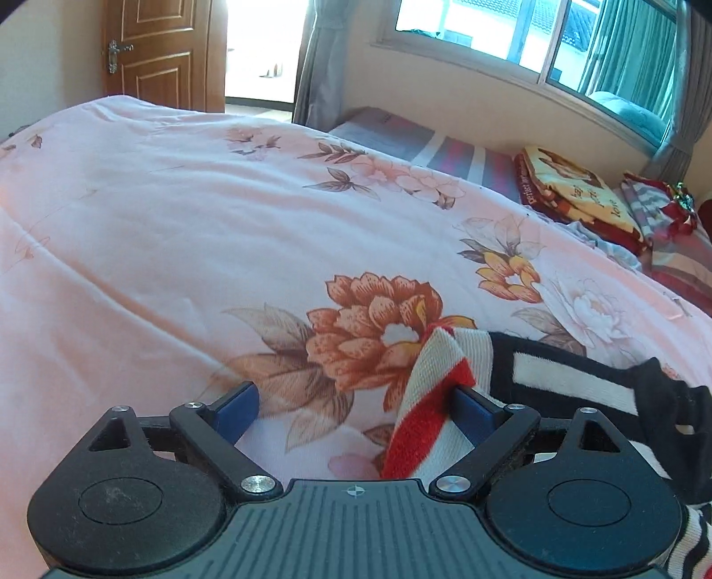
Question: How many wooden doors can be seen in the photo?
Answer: There is one wooden door.

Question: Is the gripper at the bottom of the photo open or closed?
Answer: The gripper is open.

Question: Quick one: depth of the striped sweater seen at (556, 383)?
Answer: 16.2 cm

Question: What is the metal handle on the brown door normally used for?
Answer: It is normally used for opening and closing the door.

